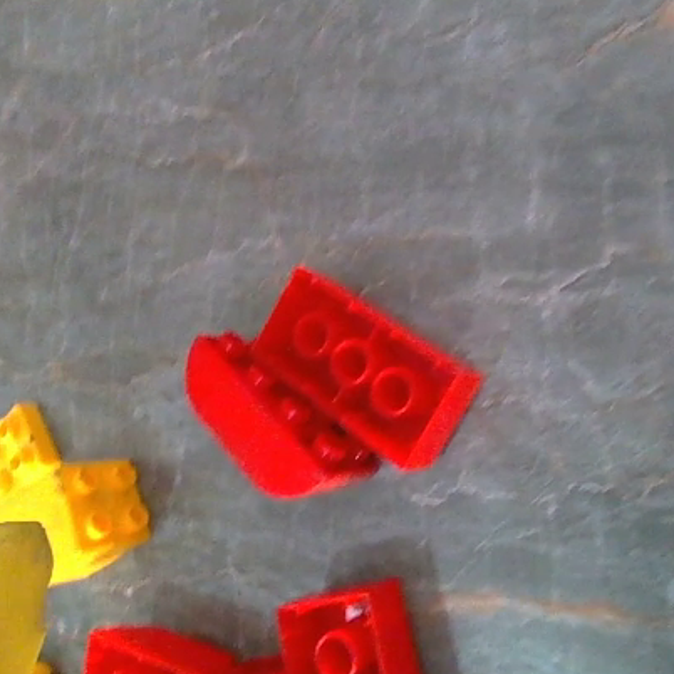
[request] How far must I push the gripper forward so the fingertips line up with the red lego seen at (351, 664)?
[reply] The red lego seen at (351, 664): 4.9 cm.
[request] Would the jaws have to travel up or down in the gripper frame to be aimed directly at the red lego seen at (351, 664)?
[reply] The gripper should go down.
